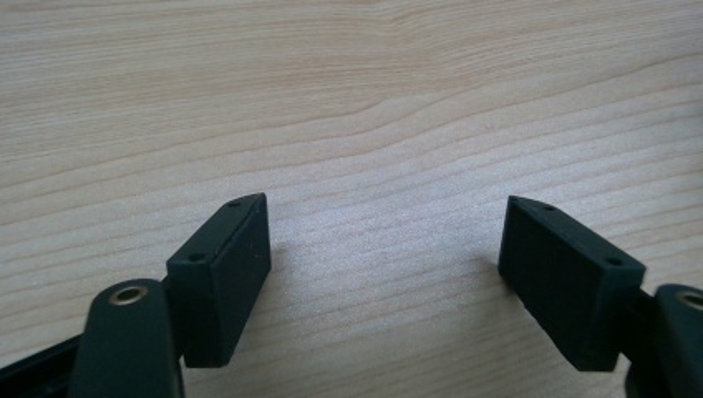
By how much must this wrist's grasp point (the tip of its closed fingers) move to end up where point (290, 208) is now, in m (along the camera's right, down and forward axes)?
(-0.029, -0.005, 0.003)

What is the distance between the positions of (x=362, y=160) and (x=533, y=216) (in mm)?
62

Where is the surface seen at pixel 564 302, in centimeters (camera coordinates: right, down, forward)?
(4.2, 2.0, 7.1)

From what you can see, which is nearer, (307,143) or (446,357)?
(446,357)

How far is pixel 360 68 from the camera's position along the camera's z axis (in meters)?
0.15

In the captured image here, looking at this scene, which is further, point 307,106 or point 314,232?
point 307,106

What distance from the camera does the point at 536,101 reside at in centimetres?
14.0

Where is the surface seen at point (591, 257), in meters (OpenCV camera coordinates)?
(0.043, 0.011, 0.064)

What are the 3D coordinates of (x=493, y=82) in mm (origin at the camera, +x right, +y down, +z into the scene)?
(57, -48, 145)

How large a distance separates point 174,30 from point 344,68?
7.9cm

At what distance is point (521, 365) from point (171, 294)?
87 mm

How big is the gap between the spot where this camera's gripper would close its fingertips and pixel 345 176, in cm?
2.1

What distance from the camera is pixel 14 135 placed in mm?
129

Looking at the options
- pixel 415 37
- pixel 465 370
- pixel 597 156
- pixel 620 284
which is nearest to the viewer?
pixel 620 284

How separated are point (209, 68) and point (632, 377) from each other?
161mm

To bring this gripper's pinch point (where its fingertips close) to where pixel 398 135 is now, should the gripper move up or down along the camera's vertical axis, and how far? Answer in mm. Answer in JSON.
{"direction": "up", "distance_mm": 31}

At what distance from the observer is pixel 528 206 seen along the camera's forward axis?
8.4 cm

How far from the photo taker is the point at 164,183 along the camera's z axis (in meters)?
0.12

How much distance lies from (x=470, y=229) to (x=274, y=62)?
0.10m

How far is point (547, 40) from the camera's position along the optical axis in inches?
6.21

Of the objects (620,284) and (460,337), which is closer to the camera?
(620,284)

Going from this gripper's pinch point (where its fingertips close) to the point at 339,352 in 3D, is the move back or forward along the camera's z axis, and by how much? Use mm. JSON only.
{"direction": "back", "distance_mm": 18}

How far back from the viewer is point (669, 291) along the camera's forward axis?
61mm

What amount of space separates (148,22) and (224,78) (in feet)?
0.18

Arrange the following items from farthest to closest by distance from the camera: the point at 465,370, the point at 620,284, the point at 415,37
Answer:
the point at 415,37, the point at 465,370, the point at 620,284

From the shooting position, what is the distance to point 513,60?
5.96 inches

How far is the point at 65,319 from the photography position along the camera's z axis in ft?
0.32
